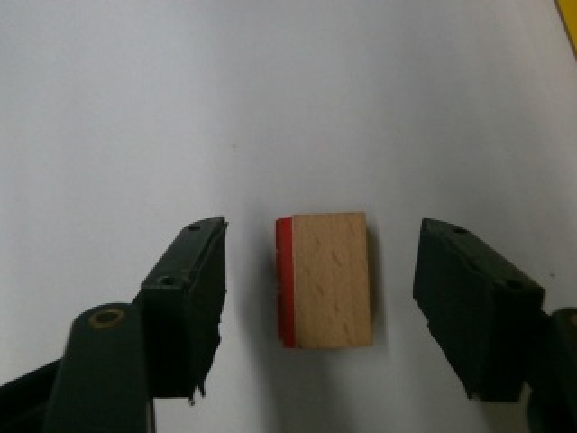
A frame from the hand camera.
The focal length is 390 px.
Based on the photo, the length of the small wooden block is estimated at 3.6cm.
To grasp the small wooden block, the gripper must open about 2.4cm.
